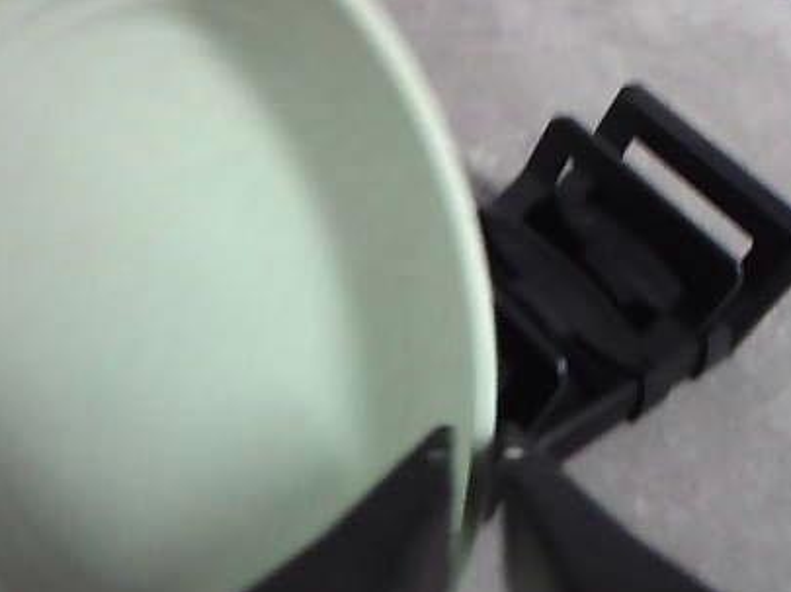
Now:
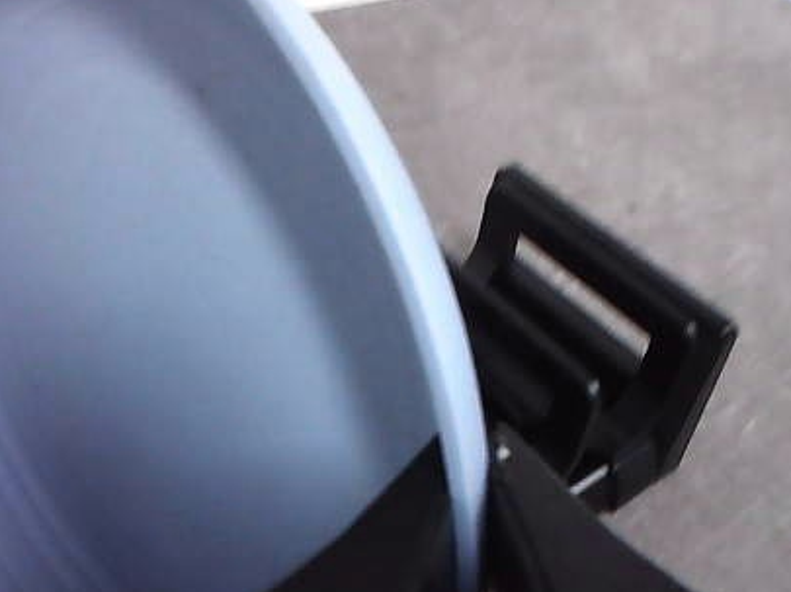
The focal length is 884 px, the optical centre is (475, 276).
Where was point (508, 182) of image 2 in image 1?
[632, 97]
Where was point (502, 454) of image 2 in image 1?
on the gripper
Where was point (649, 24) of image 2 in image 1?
out of view
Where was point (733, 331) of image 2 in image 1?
out of view
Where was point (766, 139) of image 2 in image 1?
[766, 103]
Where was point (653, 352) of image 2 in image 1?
[753, 253]
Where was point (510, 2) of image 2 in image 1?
out of view
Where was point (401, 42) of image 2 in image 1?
out of view
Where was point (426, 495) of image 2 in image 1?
on the gripper
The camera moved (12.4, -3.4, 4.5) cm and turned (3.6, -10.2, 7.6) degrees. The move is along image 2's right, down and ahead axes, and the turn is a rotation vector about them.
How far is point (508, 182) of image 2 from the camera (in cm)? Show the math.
Match in image 1: (632, 97)
Lens distortion: small
Corrected for the turn = (632, 97) rotated by (-3.6, 10.2, -7.6) degrees = (775, 117)
Shift in x = 775 − 508 = 267 px
Pixels from centre = 775 − 475 = 300 px
Depth = (focal length × move right − pixels from centre × move ahead) / shift = (884 × 12.4 − 300 × 4.5) / 267 = (10961.6 − 1350) / 267 = 9611.6 / 267 = 36.0 cm
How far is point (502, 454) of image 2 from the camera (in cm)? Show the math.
Match in image 1: it moves with the camera, so can't triangulate
Estimated depth ≈ 11.8 cm
